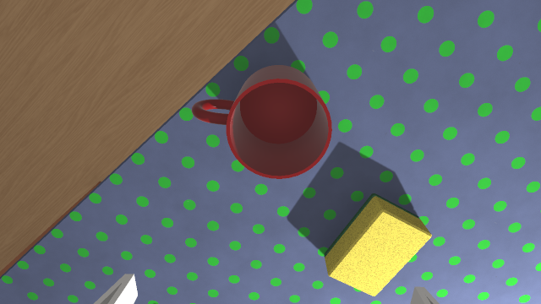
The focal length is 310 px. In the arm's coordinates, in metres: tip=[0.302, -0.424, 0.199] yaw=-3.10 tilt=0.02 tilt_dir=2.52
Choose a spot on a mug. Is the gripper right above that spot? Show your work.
Mug: at (274, 122)
Spot straight below the gripper: (275, 108)
Error right in the image ≈ -0.001 m
Error up in the image ≈ -0.016 m
Image right, in the arm's axes = (cos(yaw), sin(yaw)) = (cos(-3.10), sin(-3.10)) = (-0.999, -0.042)
Image up, in the arm's axes = (-sin(yaw), cos(yaw)) = (0.042, -0.999)
Move = error right × image right + error up × image up = -0.001 × (-0.999, -0.042) + (-0.016) × (0.042, -0.999) = (0.000, 0.016) m
Target = tip + move = (0.302, -0.424) + (0.000, 0.016) = (0.302, -0.408) m
Length of the move = √(0.000² + 0.016²) = 0.016 m
Lined up (within 0.02 m)? 0.016 < 0.02, so yes
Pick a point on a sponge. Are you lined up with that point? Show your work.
Sponge: at (375, 245)
Spot straight below the gripper: (275, 108)
Error right in the image ≈ 0.119 m
Error up in the image ≈ -0.147 m
Image right, in the arm's axes = (cos(yaw), sin(yaw)) = (cos(-3.10), sin(-3.10)) = (-0.999, -0.042)
Image up, in the arm's axes = (-sin(yaw), cos(yaw)) = (0.042, -0.999)
Move = error right × image right + error up × image up = 0.119 × (-0.999, -0.042) + (-0.147) × (0.042, -0.999) = (-0.125, 0.142) m
Target = tip + move = (0.302, -0.424) + (-0.125, 0.142) = (0.177, -0.282) m
Length of the move = √((-0.125)² + 0.142²) = 0.189 m
Lined up (within 0.02 m)? 0.189 ≥ 0.02, so no
